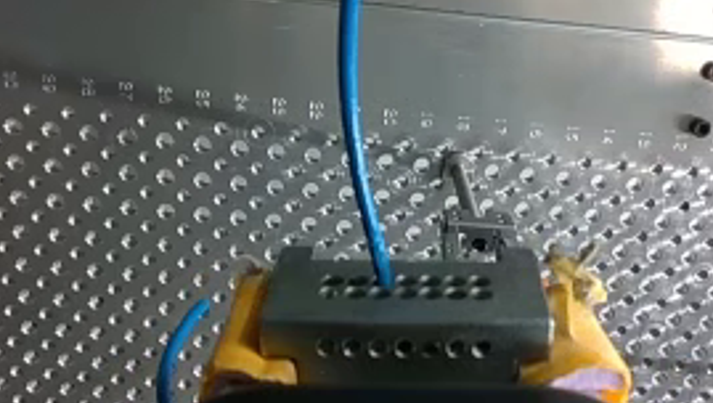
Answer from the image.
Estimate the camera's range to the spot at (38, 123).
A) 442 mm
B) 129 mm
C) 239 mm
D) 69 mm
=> A
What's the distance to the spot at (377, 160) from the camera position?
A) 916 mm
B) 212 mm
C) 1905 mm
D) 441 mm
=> D
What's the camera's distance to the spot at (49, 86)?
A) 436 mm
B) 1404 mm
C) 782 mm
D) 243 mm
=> A
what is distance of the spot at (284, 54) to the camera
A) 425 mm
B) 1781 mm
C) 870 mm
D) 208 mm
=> A
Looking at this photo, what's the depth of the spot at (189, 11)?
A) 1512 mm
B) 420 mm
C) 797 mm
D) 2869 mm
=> B
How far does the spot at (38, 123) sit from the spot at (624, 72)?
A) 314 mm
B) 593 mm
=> A
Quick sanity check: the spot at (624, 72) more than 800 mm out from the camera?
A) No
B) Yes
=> A
